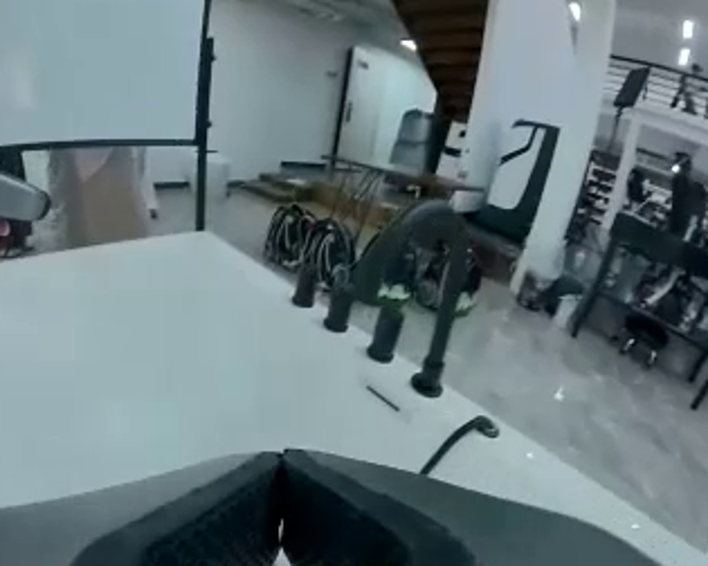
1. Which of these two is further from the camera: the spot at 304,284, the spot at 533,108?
the spot at 533,108
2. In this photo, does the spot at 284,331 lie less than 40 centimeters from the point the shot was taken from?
nope
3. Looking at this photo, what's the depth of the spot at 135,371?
43 centimeters
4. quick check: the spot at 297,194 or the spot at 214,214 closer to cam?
the spot at 214,214
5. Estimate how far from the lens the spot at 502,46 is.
274 centimeters
